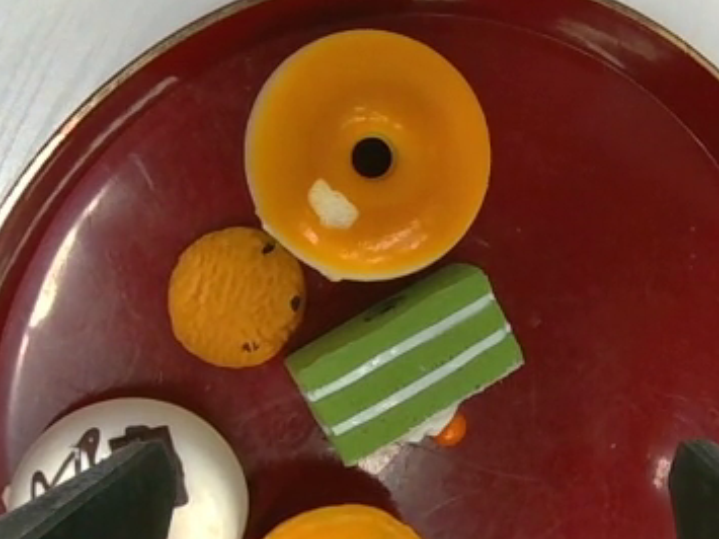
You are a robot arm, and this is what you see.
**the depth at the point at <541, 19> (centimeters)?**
27.8cm

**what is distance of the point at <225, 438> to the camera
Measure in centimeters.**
27.9cm

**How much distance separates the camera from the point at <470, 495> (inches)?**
11.8in

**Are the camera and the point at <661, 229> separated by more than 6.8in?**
Yes

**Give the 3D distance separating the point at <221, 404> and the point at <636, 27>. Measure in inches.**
6.9in

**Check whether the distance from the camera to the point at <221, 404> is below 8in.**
No

